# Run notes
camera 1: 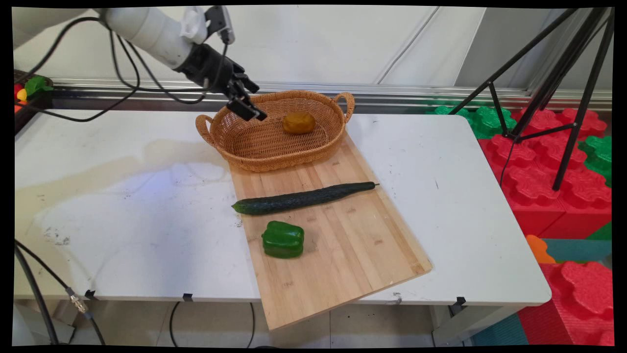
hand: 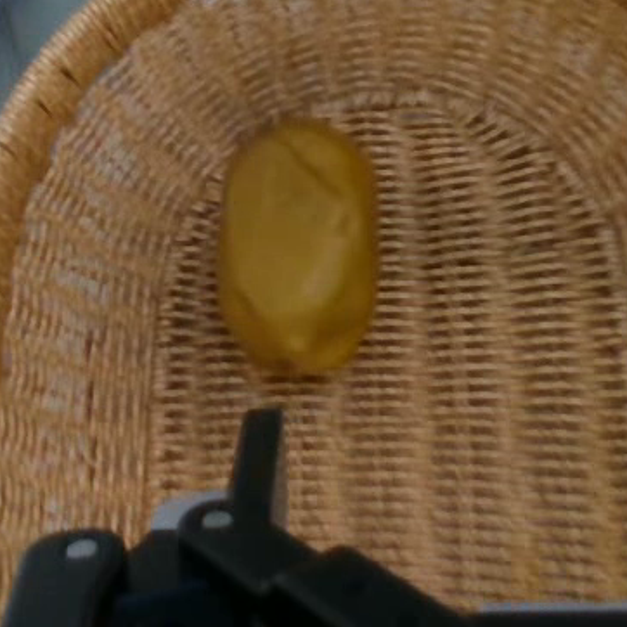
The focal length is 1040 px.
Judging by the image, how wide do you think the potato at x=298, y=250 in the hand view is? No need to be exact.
roughly 5cm
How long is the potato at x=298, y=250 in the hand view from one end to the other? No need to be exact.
roughly 9cm
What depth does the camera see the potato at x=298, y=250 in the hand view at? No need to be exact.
roughly 33cm
